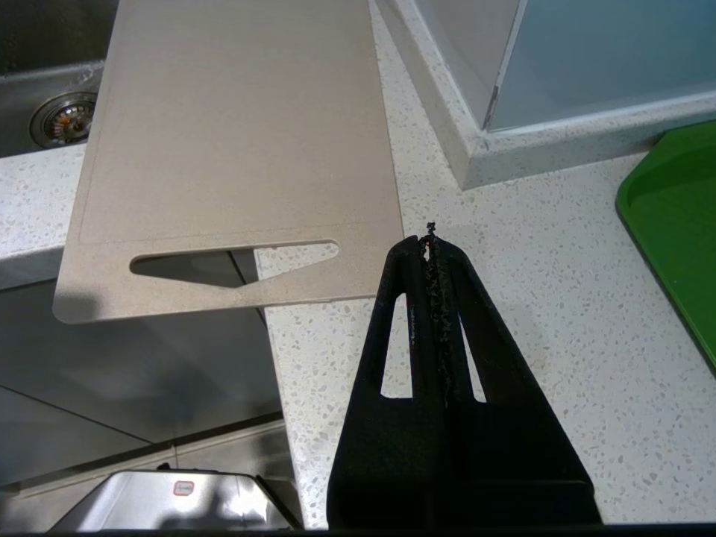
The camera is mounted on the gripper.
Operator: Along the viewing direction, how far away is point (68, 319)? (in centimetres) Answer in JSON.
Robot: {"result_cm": 32.7}
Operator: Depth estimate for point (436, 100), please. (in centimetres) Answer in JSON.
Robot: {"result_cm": 39.3}
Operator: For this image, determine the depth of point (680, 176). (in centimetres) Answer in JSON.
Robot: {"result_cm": 37.4}
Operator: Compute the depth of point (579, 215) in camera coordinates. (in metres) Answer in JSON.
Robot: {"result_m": 0.369}
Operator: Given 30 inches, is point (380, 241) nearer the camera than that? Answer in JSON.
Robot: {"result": true}
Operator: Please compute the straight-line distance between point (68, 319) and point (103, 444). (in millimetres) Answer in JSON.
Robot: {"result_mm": 693}
